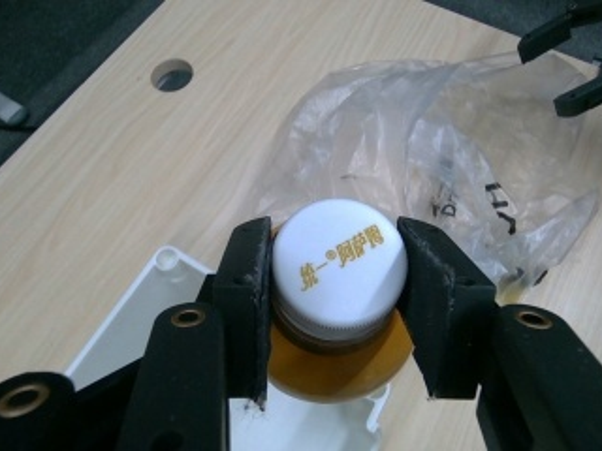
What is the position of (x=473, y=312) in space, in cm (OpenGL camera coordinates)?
(3.1, -1.6, -7.3)

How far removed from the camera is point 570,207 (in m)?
0.337

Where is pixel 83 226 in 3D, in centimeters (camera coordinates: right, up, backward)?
(-21.5, -0.1, -39.9)

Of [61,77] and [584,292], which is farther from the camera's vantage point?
[61,77]

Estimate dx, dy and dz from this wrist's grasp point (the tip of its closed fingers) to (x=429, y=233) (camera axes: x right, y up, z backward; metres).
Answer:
(0.020, 0.004, 0.019)

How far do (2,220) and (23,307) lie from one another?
0.098 m

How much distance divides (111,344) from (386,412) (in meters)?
0.220

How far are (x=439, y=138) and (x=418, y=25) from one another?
18.5 centimetres

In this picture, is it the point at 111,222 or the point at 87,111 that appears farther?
the point at 87,111

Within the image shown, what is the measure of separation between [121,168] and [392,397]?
343mm

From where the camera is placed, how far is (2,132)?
1.252m

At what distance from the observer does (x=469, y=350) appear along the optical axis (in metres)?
0.076

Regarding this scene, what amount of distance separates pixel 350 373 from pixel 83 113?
0.465m

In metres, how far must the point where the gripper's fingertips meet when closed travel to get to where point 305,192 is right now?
0.205

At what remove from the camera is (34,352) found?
0.354 metres

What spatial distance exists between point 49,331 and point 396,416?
30.9 centimetres

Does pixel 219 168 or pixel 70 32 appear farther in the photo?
pixel 70 32

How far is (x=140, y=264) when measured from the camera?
1.256ft

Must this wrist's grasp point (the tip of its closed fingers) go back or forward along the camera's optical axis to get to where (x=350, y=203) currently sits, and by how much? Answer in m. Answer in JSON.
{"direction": "back", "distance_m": 0.017}

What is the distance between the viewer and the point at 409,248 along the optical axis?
9.4 centimetres

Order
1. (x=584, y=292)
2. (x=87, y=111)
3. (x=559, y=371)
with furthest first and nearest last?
1. (x=87, y=111)
2. (x=584, y=292)
3. (x=559, y=371)

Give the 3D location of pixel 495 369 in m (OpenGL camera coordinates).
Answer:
(0.034, -0.025, -0.072)

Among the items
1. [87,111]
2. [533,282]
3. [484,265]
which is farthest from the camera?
[87,111]

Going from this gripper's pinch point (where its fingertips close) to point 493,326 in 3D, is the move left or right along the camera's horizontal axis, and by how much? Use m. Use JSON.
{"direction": "right", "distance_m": 0.024}

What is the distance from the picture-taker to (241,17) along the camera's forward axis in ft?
1.652

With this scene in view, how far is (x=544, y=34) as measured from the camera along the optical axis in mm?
324

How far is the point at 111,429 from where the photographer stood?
0.063 meters
